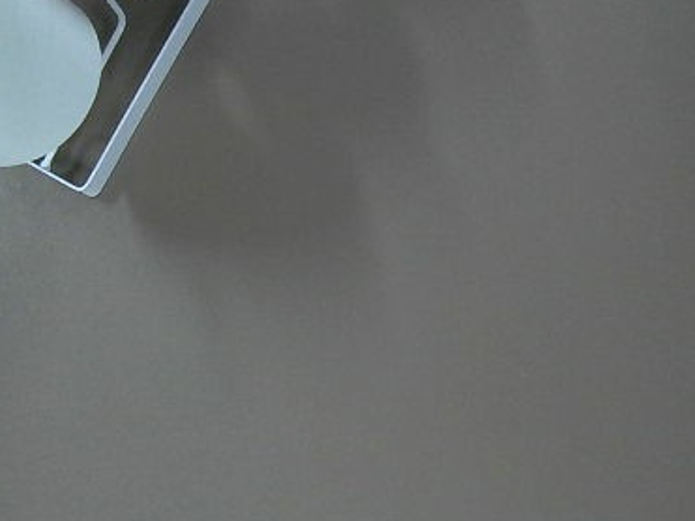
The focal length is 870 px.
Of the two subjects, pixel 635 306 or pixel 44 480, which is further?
pixel 44 480

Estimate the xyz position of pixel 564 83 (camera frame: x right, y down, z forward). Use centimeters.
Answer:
(10.2, -8.2, 41.1)

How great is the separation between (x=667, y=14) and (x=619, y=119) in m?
0.05

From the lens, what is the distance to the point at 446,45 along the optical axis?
42.2 cm

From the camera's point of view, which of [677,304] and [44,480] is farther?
[44,480]

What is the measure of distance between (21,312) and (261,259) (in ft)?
0.41

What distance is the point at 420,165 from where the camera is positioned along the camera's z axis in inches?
16.38

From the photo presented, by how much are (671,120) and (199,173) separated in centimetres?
22.4

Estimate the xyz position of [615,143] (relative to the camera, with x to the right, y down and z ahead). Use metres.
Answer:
(0.124, -0.054, 0.403)

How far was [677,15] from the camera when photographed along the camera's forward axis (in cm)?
40.7

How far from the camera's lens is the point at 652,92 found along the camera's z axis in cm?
40.4

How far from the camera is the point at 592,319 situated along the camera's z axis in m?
0.39

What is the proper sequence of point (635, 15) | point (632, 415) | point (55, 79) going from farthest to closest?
1. point (635, 15)
2. point (632, 415)
3. point (55, 79)

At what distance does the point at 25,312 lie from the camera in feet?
1.43

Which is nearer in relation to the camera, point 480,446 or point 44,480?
point 480,446

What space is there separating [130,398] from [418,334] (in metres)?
0.14

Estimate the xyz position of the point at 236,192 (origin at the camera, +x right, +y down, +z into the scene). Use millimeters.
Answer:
(-54, -33, 428)

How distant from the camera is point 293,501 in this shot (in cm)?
40.3

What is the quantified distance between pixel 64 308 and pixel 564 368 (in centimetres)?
24.4

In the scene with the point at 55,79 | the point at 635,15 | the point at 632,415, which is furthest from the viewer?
the point at 635,15

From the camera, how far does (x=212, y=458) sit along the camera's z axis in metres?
0.41

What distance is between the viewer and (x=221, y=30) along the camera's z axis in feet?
1.45

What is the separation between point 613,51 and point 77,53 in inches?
9.33
